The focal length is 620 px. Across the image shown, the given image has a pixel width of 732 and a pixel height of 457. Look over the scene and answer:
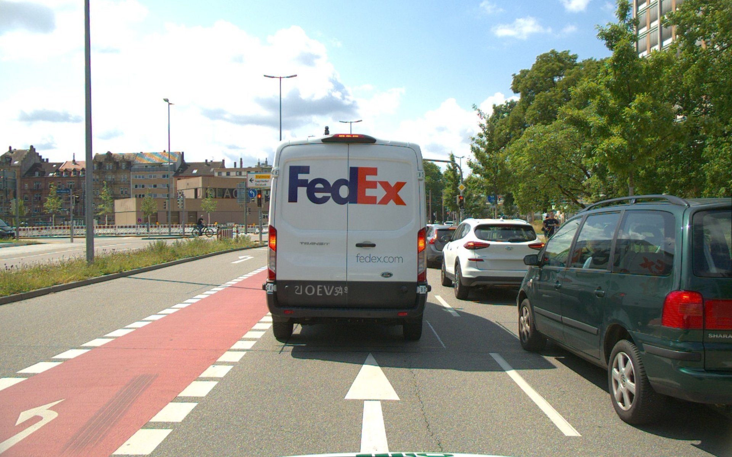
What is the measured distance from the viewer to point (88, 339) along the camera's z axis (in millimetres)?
8014

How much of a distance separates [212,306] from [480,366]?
606 cm

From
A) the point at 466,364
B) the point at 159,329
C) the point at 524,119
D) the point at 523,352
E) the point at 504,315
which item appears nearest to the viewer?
the point at 466,364

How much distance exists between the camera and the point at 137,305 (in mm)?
11290

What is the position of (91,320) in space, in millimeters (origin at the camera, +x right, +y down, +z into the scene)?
(-4338, 1418, 9526)

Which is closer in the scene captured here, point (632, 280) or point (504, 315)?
point (632, 280)

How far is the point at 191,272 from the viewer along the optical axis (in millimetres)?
18388

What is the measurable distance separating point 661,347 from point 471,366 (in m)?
2.63

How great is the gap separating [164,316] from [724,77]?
817 inches

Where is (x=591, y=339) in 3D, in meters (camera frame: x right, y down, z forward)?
(2.00, 1.00, 5.62)

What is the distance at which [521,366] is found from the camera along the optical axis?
266 inches

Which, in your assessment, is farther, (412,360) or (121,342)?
(121,342)

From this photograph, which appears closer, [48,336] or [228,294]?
[48,336]

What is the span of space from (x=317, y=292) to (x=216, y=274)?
1118cm

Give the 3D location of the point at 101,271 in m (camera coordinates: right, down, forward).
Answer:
(-7.20, 1.18, 16.39)

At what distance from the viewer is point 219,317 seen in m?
9.98

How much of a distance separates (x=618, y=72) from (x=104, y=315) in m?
10.6

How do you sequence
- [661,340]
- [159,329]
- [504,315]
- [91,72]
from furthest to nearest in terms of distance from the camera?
[91,72], [504,315], [159,329], [661,340]

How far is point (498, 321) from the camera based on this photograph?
9923 mm

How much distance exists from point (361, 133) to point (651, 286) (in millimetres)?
3805

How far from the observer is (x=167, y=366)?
259 inches

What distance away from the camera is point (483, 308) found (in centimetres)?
1137

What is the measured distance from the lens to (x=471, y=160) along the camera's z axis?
89.4 ft
